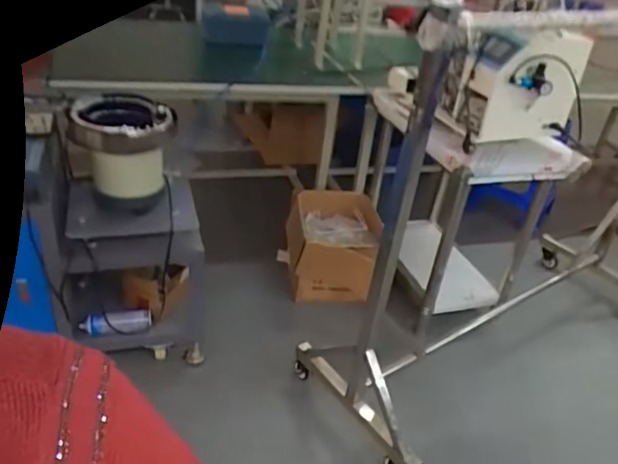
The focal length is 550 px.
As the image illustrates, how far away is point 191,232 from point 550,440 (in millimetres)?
1487

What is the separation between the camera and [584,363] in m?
2.138

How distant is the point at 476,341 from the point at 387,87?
108.8 centimetres

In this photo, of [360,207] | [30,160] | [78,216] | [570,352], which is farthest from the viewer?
[360,207]

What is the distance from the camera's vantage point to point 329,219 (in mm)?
2399

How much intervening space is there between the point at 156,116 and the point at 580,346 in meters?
1.819

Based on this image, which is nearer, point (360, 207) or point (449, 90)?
point (449, 90)

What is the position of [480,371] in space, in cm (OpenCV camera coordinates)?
(66.3, 53.8, 212.8)

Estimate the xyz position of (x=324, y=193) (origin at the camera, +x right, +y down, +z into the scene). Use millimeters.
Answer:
(69, -170, 2423)

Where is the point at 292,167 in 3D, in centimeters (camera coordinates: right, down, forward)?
(-8.8, -34.6, 293.0)

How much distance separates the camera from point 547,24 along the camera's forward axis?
58.70 inches

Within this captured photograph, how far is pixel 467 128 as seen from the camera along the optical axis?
177.6 centimetres

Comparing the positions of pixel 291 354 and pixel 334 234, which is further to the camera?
pixel 334 234

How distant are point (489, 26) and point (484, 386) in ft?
4.257

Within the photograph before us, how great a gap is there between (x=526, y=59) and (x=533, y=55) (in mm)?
24

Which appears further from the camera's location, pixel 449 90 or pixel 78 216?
pixel 449 90

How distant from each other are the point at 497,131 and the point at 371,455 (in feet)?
3.558

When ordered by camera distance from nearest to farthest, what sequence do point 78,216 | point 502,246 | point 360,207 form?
point 78,216 < point 360,207 < point 502,246

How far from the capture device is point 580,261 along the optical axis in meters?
2.444

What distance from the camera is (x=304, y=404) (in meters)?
1.730

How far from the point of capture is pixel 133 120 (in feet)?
5.397

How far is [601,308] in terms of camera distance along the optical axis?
8.261 ft

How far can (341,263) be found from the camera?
215.8 centimetres
